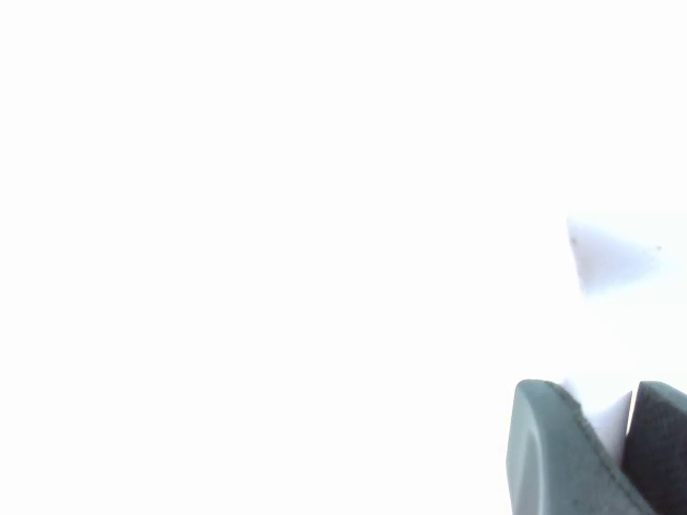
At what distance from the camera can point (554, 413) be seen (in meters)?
0.097

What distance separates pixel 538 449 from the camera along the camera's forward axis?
0.300ft

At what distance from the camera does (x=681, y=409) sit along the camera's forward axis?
0.098m

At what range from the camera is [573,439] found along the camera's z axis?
3.54 inches

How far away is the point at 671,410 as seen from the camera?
0.099 m
